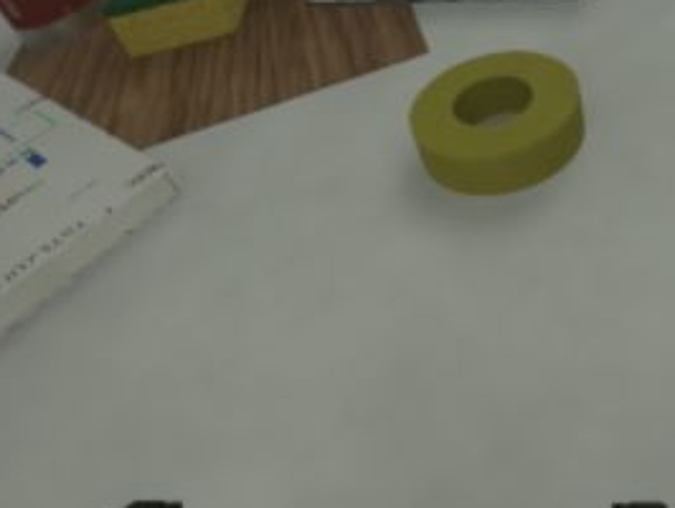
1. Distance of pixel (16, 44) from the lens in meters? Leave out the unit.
0.522
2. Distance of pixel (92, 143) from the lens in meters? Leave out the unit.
0.348
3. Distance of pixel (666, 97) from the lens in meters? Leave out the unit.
0.253
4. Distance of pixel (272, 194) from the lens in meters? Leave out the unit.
0.299
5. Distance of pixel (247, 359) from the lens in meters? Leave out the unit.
0.242
